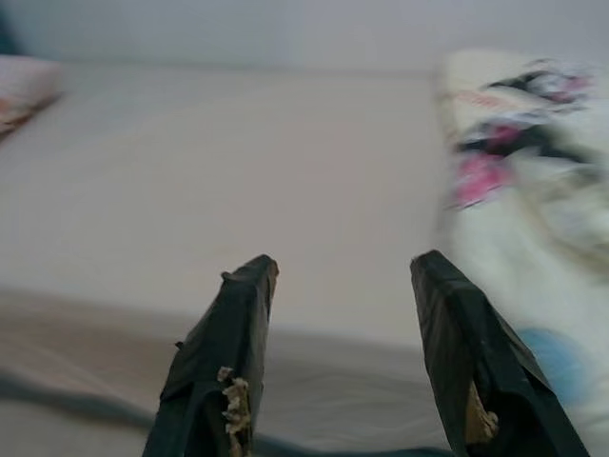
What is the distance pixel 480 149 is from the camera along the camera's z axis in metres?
0.493

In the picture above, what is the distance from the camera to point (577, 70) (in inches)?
34.19

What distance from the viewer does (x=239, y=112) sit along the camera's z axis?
0.855 metres

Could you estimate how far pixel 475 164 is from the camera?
48.6 centimetres

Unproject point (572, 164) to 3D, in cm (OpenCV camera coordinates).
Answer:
(27.5, -6.1, 39.7)

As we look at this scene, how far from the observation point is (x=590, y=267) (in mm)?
386

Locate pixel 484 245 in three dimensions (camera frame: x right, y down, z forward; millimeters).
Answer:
(193, 23, 415)

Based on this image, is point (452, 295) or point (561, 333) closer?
point (452, 295)

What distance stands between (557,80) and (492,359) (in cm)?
100.3

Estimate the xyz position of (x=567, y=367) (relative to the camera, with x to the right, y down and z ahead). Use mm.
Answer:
(226, 124, 332)

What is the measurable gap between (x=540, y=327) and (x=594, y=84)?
0.750 m

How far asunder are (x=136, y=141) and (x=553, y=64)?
94.9cm

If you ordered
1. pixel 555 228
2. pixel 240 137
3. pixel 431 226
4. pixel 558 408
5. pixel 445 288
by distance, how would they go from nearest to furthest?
pixel 558 408 < pixel 445 288 < pixel 555 228 < pixel 431 226 < pixel 240 137

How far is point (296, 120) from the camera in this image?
0.823 metres

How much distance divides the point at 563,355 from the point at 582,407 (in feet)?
0.133

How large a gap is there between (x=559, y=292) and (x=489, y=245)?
0.077 meters

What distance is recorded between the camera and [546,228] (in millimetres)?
405

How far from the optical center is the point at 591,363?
330mm

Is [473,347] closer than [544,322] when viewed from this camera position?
Yes

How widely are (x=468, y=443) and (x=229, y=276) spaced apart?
57mm

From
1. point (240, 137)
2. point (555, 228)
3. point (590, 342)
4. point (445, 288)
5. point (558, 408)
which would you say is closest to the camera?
point (558, 408)

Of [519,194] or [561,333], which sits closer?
[561,333]

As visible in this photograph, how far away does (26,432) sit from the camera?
83.5cm
